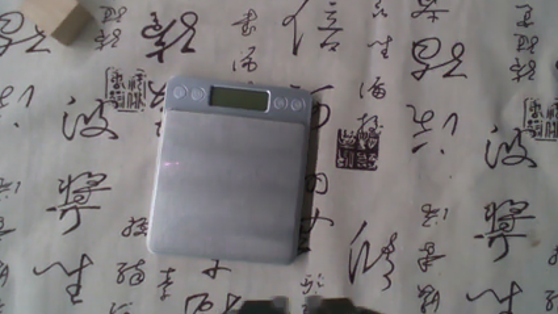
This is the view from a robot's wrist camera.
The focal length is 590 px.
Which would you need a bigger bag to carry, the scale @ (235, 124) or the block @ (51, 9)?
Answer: the scale
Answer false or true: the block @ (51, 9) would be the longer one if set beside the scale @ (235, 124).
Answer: false
